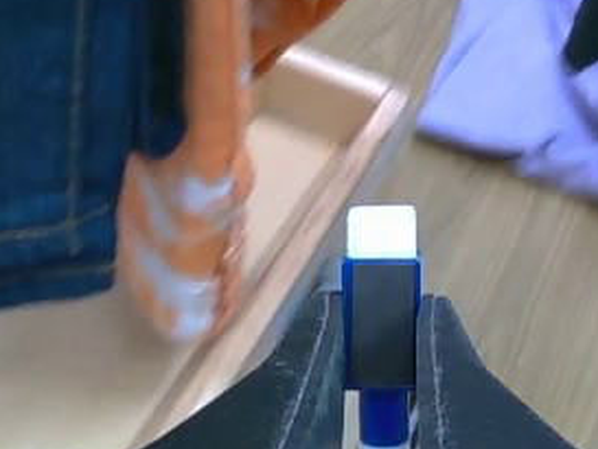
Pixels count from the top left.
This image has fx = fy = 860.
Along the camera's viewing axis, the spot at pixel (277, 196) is 545 mm out.
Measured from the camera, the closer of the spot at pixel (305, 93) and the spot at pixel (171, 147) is the spot at pixel (171, 147).
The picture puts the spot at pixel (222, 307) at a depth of 399 mm.
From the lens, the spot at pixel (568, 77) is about 621 mm away.
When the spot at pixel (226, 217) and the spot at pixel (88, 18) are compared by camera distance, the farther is the spot at pixel (226, 217).
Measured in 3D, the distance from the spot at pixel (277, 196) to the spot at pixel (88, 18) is 325 mm.
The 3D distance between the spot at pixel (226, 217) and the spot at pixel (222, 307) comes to 70 mm.
